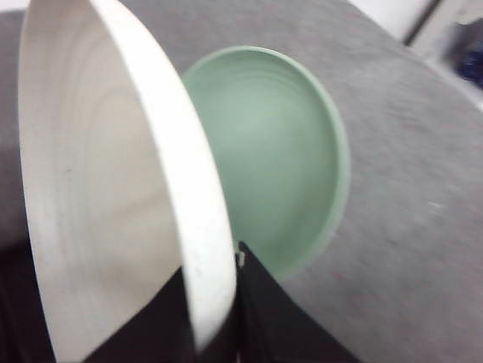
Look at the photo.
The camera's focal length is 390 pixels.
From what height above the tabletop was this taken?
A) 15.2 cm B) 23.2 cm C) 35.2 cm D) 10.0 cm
C
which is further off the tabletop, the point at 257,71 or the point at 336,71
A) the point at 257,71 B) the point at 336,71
A
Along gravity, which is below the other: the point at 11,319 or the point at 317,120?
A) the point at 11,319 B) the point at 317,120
A
